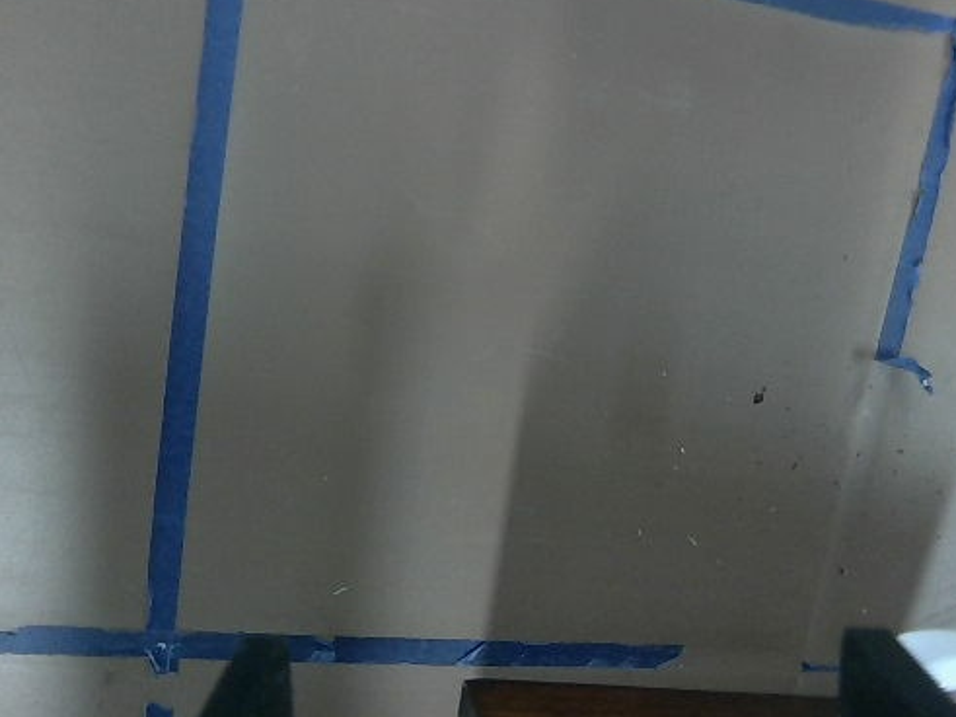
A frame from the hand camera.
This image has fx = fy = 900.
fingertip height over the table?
~5.7 in
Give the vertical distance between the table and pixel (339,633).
~0.0 in
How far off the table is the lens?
~11.2 in
